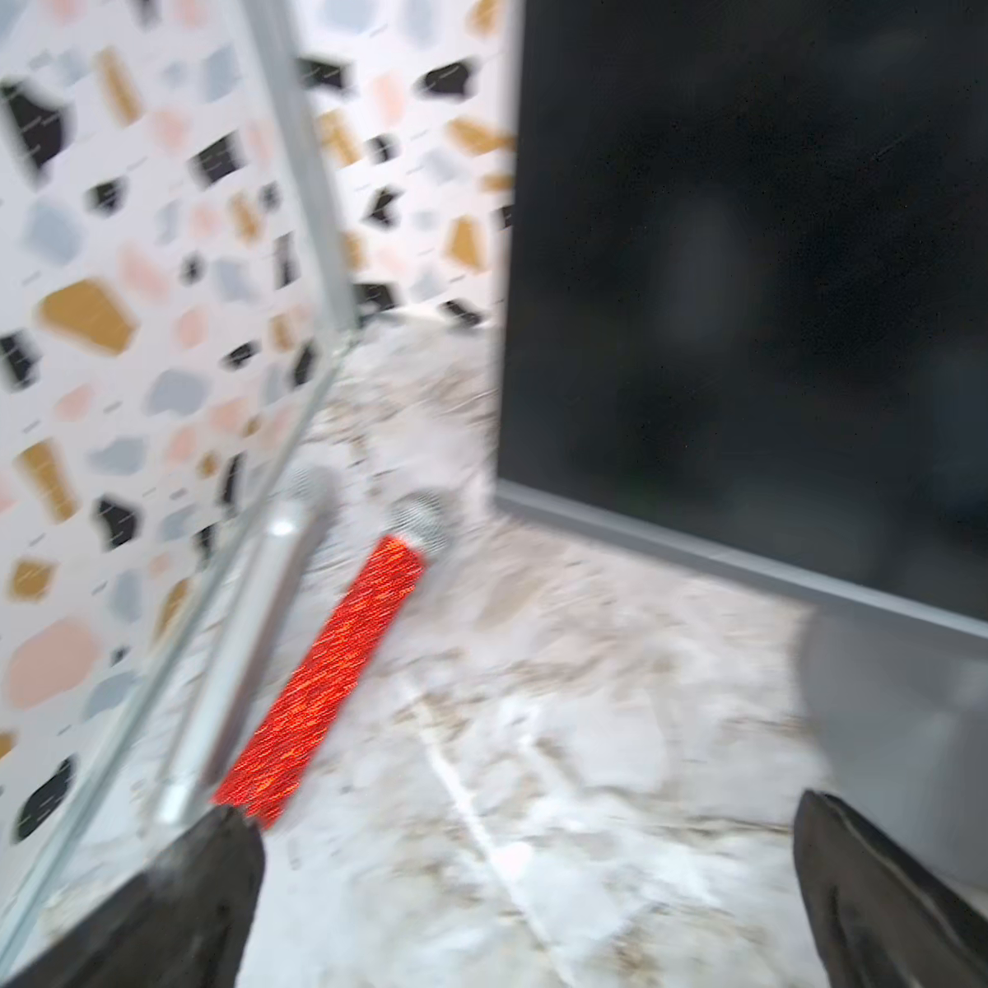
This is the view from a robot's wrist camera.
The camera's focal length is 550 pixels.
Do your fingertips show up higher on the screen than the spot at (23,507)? no
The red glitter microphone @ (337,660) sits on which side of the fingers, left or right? left
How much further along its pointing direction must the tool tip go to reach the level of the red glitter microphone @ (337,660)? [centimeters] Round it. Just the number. 21
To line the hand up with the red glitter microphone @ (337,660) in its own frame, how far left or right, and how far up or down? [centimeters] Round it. left 12, down 15
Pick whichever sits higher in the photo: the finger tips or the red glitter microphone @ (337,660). the red glitter microphone @ (337,660)
